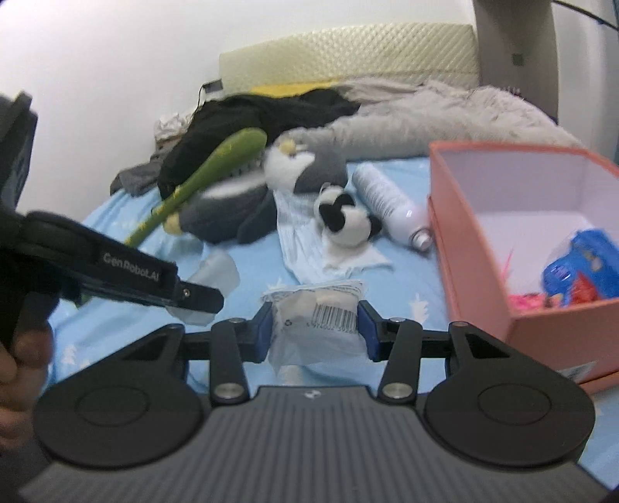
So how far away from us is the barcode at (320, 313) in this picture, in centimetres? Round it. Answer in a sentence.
The z-distance from the camera to the barcode at (320, 313) is 14cm.
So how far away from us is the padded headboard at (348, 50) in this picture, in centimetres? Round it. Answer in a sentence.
The z-distance from the camera to the padded headboard at (348, 50) is 160cm.
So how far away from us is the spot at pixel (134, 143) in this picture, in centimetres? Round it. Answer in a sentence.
The z-distance from the camera to the spot at pixel (134, 143) is 155cm.
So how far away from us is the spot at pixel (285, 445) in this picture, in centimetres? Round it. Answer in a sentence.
The z-distance from the camera to the spot at pixel (285, 445) is 4cm.
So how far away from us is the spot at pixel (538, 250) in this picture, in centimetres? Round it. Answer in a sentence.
The z-distance from the camera to the spot at pixel (538, 250) is 31cm.
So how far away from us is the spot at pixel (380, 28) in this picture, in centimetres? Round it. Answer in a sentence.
The z-distance from the camera to the spot at pixel (380, 28) is 148cm.
